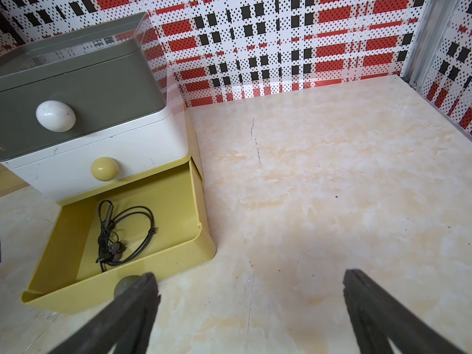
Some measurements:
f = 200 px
According to the camera on the gripper, do we move up or down to point at the white knob near 54,113?
up

Should you shift left or right to be lined up with the drawer near 181,218?
left

Estimate how far the yellow knob near 105,167 sits to the left or right of the gripper tips. (in centimeters) Just the number. Use signs: + is right.
-18.1

